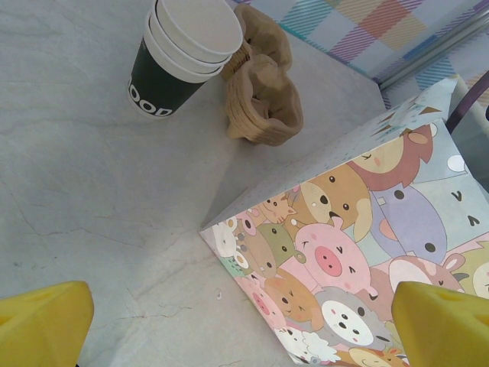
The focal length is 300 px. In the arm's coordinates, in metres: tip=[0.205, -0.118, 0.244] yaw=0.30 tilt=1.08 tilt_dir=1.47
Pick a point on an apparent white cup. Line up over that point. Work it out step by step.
Apparent white cup: at (204, 27)
Where the gripper would land: (86, 328)
Error right in the image ~ 0.017 m
Error up in the image ~ 0.244 m
Image right, in the arm's axes = (cos(yaw), sin(yaw)) = (cos(0.30), sin(0.30)) = (0.955, 0.296)
Image up, in the arm's axes = (-sin(yaw), cos(yaw)) = (-0.296, 0.955)
Move = error right * image right + error up * image up = 0.017 * (0.955, 0.296) + 0.244 * (-0.296, 0.955) = (-0.056, 0.238) m
New position = tip + move = (0.205, -0.118) + (-0.056, 0.238) = (0.149, 0.120) m
Distance to move = sqrt((-0.056)**2 + 0.238**2) = 0.244 m
Lined up already (within 0.02 m)? 0.244 >= 0.02, so no
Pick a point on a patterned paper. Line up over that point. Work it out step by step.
Patterned paper: at (380, 215)
Where the gripper would land: (86, 328)
Error right in the image ~ 0.110 m
Error up in the image ~ 0.056 m
Image right, in the arm's axes = (cos(yaw), sin(yaw)) = (cos(0.30), sin(0.30)) = (0.955, 0.296)
Image up, in the arm's axes = (-sin(yaw), cos(yaw)) = (-0.296, 0.955)
Move = error right * image right + error up * image up = 0.110 * (0.955, 0.296) + 0.056 * (-0.296, 0.955) = (0.088, 0.086) m
New position = tip + move = (0.205, -0.118) + (0.088, 0.086) = (0.293, -0.032) m
Distance to move = sqrt(0.088**2 + 0.086**2) = 0.123 m
Lined up already (within 0.02 m)? 0.123 >= 0.02, so no
